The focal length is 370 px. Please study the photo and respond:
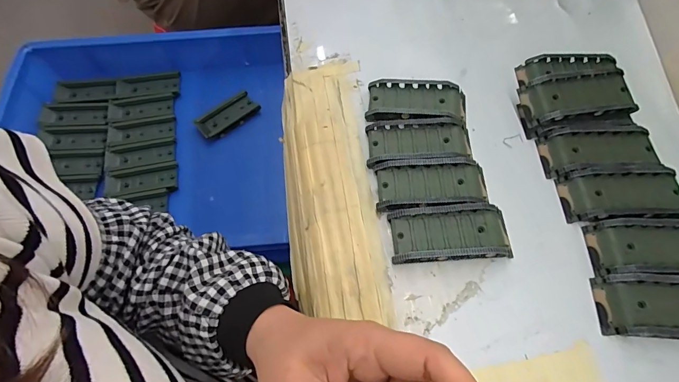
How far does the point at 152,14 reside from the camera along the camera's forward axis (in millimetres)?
808

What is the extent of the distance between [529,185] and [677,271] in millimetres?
120

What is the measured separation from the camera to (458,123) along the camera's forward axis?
0.36 meters

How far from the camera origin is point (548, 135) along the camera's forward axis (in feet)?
1.15

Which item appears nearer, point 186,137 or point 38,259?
point 38,259

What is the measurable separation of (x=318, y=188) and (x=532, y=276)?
193 mm

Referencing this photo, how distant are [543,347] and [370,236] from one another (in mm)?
152

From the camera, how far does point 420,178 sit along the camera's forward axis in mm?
335

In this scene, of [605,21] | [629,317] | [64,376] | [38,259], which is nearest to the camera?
[64,376]

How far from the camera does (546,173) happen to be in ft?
1.12

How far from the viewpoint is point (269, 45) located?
2.018 ft

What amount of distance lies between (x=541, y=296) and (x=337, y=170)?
198mm

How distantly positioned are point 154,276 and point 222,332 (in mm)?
80

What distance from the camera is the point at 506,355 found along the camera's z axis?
0.28m

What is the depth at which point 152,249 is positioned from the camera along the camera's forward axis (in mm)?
315

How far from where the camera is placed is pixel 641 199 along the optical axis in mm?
313

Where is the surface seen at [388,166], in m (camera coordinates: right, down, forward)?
(0.044, -0.022, 0.338)

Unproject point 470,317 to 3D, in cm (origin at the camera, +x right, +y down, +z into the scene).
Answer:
(10.1, 9.8, 29.0)

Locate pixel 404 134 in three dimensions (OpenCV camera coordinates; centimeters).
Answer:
(6.2, -5.4, 35.7)

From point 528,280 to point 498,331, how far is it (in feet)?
0.16

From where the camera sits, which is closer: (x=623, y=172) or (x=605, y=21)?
(x=623, y=172)

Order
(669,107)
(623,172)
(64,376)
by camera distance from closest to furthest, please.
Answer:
1. (64,376)
2. (623,172)
3. (669,107)
